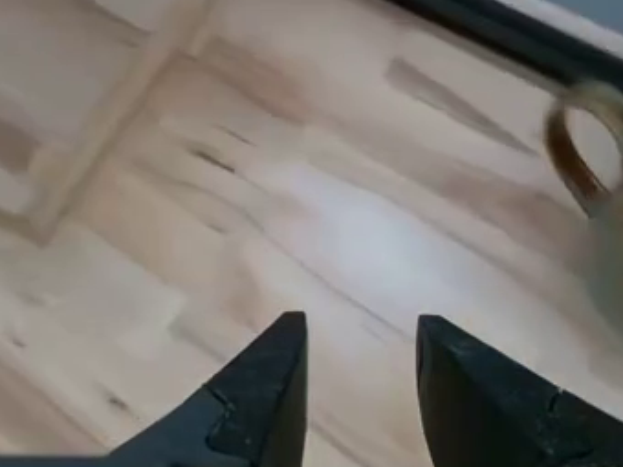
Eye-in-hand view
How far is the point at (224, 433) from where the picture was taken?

approx. 63 millimetres

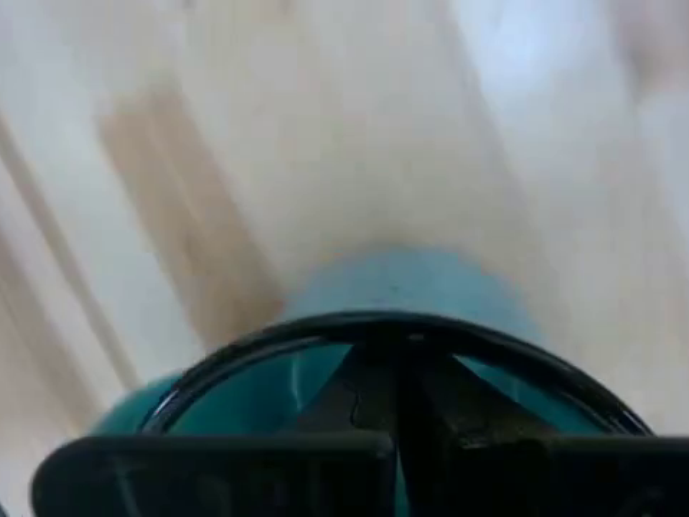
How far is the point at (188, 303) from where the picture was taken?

approx. 183 millimetres

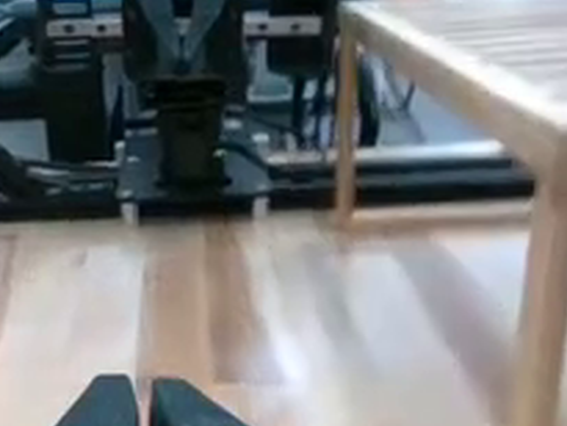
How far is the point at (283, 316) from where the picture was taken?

approx. 569 millimetres

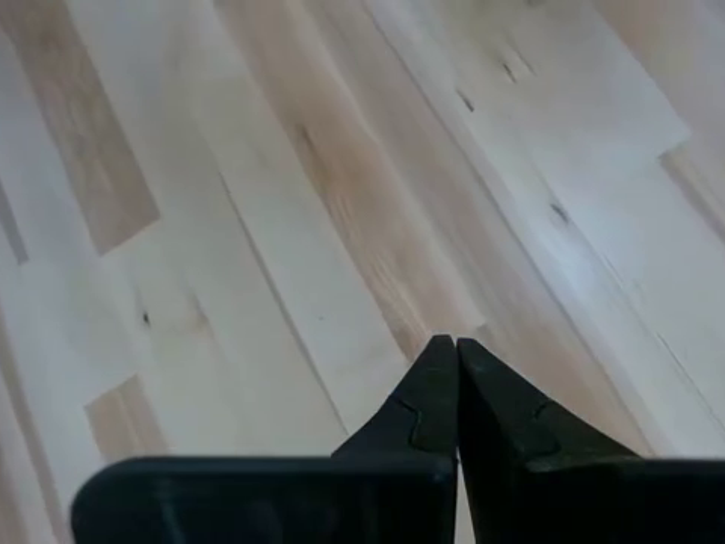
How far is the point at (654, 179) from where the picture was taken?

approx. 222 millimetres

